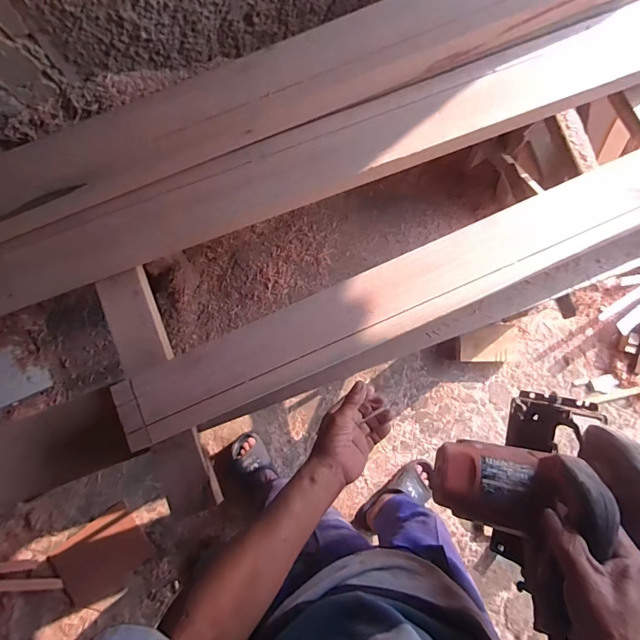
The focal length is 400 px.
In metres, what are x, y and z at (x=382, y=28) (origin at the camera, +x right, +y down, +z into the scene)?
(0.095, -0.446, 0.614)

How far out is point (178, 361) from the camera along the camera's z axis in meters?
0.641

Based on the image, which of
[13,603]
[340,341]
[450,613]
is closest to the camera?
[450,613]

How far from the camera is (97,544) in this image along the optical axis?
4.325 ft

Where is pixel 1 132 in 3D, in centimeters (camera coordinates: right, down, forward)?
(-60.0, -35.4, 75.7)

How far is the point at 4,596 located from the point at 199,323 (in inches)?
40.94

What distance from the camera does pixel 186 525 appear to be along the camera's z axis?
129.2 cm

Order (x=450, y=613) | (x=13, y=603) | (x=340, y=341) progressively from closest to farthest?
(x=450, y=613), (x=340, y=341), (x=13, y=603)

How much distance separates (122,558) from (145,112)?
4.435ft

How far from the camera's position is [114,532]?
4.318ft

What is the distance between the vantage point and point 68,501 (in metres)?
1.326

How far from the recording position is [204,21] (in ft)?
2.513

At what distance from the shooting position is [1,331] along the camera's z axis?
4.488ft

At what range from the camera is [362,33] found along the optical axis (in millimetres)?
615

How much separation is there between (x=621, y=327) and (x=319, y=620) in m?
1.325

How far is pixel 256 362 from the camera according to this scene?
63.5 centimetres

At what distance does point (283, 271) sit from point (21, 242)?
861 mm

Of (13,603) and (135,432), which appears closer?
(135,432)

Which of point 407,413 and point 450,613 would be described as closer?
point 450,613

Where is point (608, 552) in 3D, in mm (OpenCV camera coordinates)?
(258, 208, 360)

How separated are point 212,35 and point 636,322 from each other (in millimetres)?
1408

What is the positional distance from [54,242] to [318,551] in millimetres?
639

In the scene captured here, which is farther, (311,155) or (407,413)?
(407,413)
